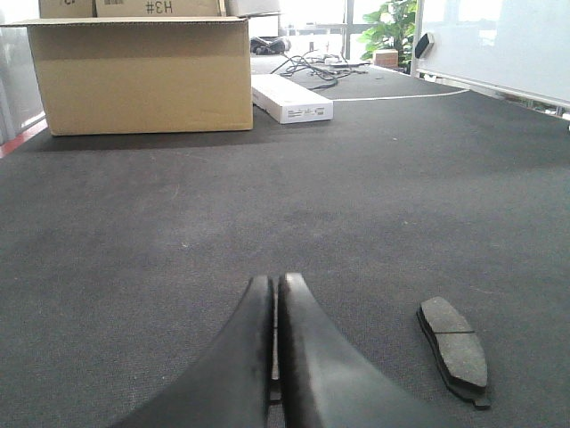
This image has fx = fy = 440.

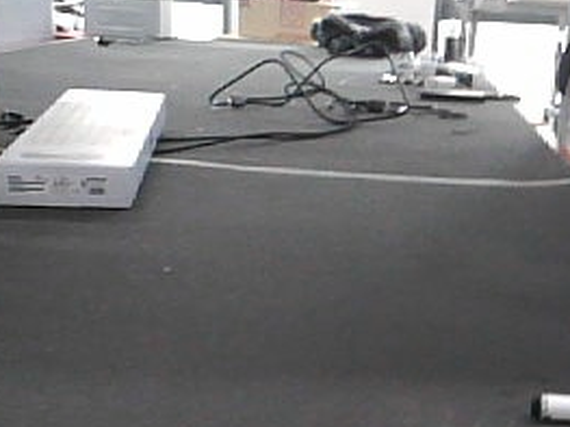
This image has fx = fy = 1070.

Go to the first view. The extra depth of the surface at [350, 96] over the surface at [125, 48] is 21.0 inches.
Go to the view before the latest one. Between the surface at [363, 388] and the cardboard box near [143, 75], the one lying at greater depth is the cardboard box near [143, 75].
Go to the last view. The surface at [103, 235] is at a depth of 42.2 inches.
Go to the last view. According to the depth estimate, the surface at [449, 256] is 40.6 inches from the camera.
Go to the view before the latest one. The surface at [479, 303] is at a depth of 16.2 inches.
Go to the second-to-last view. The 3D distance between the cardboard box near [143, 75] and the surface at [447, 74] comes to 47.0 inches.
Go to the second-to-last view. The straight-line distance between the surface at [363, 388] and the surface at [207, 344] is 12.6 inches.
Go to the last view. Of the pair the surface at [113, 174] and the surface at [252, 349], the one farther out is the surface at [113, 174].
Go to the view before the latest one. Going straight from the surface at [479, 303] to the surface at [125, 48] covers 33.3 inches.
